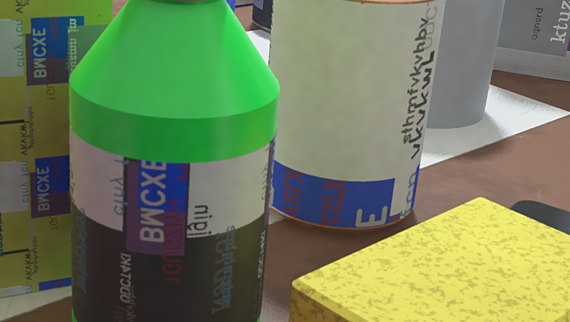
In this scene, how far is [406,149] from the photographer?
394 millimetres

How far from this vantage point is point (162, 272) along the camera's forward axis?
0.274 meters

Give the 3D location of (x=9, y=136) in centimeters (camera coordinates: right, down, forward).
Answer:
(-9.4, -0.8, 31.0)

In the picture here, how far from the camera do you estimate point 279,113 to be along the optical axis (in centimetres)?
39.3

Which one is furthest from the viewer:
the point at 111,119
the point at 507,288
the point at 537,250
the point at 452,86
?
the point at 452,86

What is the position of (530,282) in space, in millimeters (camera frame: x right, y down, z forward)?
(80, 40, 297)

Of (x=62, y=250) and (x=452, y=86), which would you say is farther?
(x=452, y=86)

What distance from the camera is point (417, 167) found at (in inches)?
16.14

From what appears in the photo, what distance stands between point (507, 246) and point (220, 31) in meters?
0.130

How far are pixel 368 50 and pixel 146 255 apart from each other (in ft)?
0.460

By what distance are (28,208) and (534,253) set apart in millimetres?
179

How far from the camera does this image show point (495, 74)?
0.643 m

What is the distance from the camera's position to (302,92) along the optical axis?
1.246 feet

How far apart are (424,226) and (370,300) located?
58 mm

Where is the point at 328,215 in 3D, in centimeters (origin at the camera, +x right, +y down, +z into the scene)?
(1.9, 2.4, 39.6)

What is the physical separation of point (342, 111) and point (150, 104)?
136mm

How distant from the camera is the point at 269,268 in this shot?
0.371m

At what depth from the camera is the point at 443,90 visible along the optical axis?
523 mm

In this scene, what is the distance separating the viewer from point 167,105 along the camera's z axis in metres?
0.255

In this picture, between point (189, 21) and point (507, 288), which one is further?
point (507, 288)

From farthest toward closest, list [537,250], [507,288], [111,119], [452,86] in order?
1. [452,86]
2. [537,250]
3. [507,288]
4. [111,119]

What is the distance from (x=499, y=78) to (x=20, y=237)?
15.85 inches
